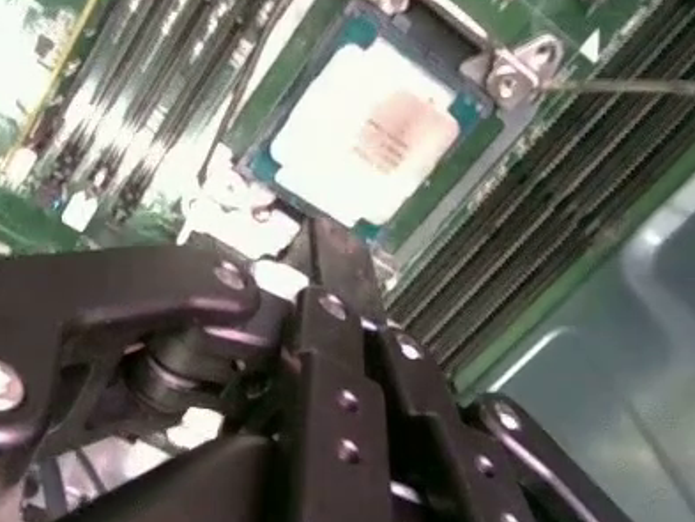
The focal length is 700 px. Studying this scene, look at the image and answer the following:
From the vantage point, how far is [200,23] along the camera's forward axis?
19.2cm

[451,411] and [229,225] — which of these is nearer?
[451,411]

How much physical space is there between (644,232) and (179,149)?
0.15 metres

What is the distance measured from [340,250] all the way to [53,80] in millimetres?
102

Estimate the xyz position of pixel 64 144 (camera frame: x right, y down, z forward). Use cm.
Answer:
(-8.3, -3.4, 20.0)

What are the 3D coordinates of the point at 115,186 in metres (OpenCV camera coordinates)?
(-0.070, -0.023, 0.208)

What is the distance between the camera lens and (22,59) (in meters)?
0.19

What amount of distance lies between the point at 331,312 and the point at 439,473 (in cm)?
3.9

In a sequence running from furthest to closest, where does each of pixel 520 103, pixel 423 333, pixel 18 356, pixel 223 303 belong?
1. pixel 423 333
2. pixel 520 103
3. pixel 223 303
4. pixel 18 356

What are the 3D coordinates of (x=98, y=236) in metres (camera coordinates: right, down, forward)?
(-0.081, -0.008, 0.221)

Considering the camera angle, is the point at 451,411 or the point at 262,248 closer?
the point at 451,411

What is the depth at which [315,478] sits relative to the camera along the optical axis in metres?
0.08

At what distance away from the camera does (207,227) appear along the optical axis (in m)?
0.22

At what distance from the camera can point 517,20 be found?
7.99 inches

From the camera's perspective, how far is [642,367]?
0.21 metres

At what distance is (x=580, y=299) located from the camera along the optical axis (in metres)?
0.24

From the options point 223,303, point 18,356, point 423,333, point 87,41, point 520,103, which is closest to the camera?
point 18,356

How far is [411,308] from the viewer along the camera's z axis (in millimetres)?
240

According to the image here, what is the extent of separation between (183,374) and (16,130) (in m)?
0.13

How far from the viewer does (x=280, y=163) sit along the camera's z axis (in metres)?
0.21

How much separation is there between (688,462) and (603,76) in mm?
108

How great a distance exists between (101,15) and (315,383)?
0.14 meters

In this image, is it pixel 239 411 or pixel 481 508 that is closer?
pixel 481 508
